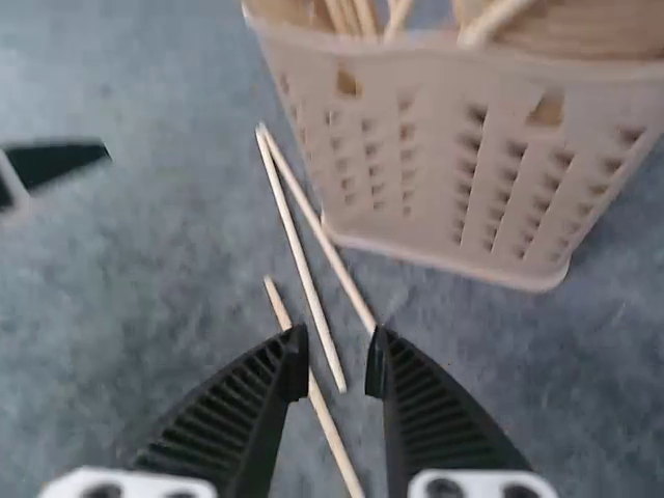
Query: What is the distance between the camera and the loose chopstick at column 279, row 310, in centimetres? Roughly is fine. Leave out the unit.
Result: 28
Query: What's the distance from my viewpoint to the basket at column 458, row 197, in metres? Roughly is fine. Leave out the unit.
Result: 0.22
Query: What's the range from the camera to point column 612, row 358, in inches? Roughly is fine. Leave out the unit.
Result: 9
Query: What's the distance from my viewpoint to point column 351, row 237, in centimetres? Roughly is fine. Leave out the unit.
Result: 29
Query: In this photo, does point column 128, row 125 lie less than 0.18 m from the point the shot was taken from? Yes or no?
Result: no
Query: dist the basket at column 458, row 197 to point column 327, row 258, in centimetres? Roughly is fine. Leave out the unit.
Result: 10
